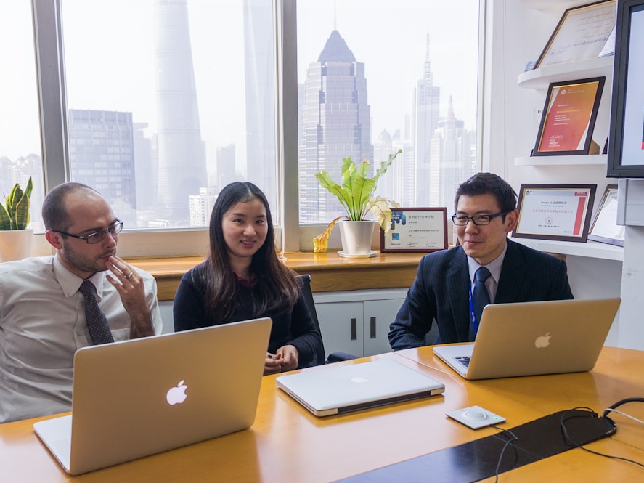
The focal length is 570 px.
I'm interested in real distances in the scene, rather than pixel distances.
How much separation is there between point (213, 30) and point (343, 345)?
1.70 m

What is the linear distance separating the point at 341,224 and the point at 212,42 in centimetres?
113

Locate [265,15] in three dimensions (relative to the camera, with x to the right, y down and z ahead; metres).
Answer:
(-0.29, -1.17, 2.98)

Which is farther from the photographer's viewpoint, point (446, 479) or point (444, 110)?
point (444, 110)

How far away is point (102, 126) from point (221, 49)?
71cm

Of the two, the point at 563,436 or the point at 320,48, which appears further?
the point at 320,48

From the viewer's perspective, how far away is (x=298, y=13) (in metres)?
3.03

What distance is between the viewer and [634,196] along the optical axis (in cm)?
221

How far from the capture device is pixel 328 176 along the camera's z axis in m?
2.98

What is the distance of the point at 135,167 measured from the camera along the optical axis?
2846 mm

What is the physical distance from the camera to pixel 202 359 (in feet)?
3.57

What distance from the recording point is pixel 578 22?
277 centimetres

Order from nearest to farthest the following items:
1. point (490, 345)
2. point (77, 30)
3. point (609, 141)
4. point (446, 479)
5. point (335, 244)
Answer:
point (446, 479), point (490, 345), point (609, 141), point (77, 30), point (335, 244)

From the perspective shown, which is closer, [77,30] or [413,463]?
[413,463]

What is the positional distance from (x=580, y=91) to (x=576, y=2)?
18.4 inches

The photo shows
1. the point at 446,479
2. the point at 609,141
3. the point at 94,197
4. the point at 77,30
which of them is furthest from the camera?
the point at 77,30

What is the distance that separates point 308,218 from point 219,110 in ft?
2.42

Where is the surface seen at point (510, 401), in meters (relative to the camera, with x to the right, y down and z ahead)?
(0.45, 0.39, 1.38)

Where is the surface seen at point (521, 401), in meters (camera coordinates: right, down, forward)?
(0.48, 0.39, 1.38)

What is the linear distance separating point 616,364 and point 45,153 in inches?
97.0

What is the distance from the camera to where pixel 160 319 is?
200 centimetres

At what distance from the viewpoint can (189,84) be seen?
289cm

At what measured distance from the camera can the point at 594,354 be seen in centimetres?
158
